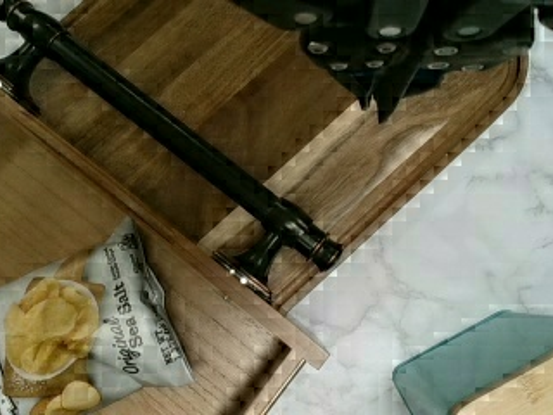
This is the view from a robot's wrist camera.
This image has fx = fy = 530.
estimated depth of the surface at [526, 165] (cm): 44.2
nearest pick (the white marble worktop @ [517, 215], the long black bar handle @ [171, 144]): long black bar handle
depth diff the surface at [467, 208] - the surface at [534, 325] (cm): 9.4
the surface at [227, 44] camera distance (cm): 45.9
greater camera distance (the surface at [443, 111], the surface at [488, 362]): surface at [443, 111]
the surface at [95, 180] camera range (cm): 34.1
